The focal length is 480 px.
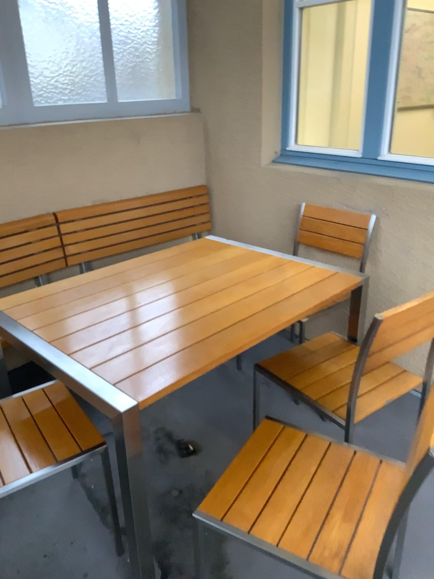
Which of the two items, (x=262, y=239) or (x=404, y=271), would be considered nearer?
(x=404, y=271)

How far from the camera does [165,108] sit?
3111 millimetres

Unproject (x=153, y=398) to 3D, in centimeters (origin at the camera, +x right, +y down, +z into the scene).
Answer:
(-16, 29, 121)

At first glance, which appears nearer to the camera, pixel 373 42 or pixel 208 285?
pixel 208 285

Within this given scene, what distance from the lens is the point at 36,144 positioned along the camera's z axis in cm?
252

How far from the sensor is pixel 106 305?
1707 millimetres

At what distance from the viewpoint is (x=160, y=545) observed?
163cm

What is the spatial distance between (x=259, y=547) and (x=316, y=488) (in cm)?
23

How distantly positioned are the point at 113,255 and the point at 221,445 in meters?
1.37

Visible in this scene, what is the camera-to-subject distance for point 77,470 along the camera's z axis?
1941mm

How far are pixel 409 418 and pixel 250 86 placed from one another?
1986 mm

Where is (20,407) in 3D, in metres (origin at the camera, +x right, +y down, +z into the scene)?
(-0.66, 0.42, 1.64)

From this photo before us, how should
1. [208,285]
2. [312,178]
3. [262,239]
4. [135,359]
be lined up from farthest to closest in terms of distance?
[262,239], [312,178], [208,285], [135,359]

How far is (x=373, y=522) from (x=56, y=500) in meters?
1.21

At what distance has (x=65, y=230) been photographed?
8.82 ft

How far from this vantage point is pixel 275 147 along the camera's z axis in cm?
283

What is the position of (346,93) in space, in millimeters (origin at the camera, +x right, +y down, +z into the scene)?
(864, -1267, 3227)

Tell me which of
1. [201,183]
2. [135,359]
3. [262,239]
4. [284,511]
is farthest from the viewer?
[201,183]

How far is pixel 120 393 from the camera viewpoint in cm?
121

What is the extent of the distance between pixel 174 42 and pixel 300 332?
83.9 inches

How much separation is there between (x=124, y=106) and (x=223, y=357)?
7.10ft

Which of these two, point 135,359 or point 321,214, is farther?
point 321,214

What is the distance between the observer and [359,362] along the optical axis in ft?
5.25
